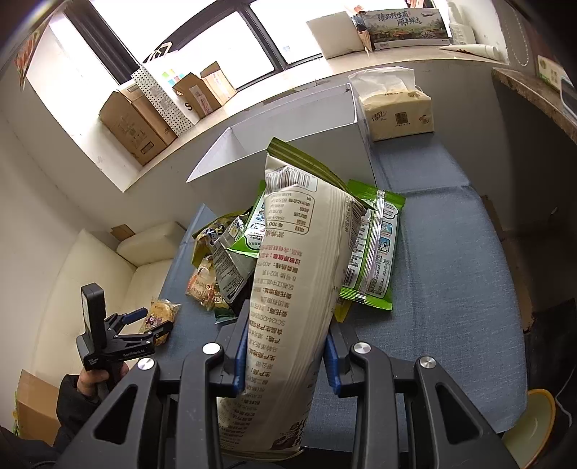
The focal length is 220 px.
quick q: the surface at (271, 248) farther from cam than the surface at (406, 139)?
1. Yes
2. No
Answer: 2
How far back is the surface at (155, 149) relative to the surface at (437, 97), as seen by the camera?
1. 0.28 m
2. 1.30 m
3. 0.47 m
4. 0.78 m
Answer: 3
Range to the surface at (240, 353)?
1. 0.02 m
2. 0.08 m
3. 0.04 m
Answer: 2
